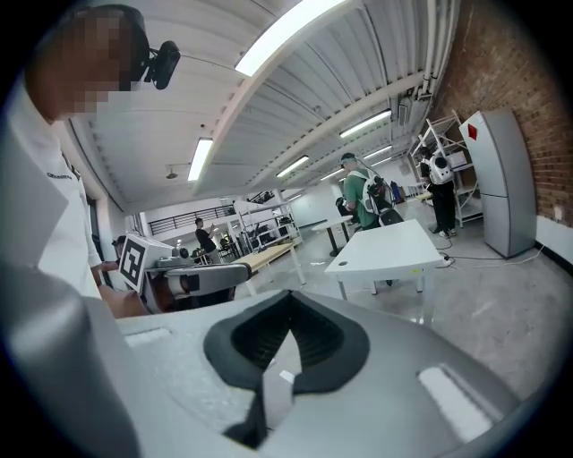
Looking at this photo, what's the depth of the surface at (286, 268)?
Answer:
3.32 m.
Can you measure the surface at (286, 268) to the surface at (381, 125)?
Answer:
Just about 4.78 m.
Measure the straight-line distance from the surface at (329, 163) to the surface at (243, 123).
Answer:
Close to 3.85 m.
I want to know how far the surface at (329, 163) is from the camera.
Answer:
4.85 m or so.
